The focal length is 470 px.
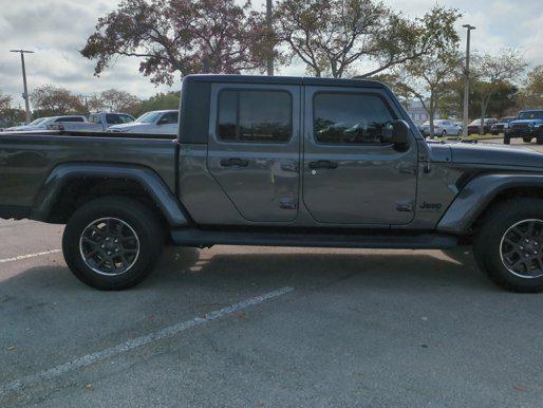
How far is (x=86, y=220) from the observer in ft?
14.1

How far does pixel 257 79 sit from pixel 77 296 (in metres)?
2.57

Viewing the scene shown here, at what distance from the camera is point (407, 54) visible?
19.1 meters

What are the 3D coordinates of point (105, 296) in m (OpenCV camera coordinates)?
(-1.51, 0.83, 4.29)

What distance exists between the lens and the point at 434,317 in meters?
3.78

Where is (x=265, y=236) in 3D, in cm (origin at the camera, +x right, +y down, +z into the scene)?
(-5, 30, 438)

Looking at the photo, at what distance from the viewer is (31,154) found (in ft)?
14.2

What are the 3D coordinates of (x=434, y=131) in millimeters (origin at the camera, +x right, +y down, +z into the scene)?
(13824, -6138, 39034)

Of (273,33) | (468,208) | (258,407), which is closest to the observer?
(258,407)

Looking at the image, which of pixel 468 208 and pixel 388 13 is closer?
pixel 468 208

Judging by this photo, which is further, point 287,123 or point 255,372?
point 287,123

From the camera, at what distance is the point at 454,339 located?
3394 mm

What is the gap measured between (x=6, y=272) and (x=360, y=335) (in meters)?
3.72

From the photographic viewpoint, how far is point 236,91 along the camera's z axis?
14.2 ft

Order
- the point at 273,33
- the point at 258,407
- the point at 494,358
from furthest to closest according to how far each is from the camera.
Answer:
the point at 273,33, the point at 494,358, the point at 258,407

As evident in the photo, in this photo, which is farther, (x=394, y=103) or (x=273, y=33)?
(x=273, y=33)

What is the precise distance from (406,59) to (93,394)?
19252 mm

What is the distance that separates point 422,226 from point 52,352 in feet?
10.4

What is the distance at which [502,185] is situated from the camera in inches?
160

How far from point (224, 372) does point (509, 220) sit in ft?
9.31

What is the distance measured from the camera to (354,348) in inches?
129

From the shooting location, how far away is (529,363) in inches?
121

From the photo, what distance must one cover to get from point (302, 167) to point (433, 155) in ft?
3.94
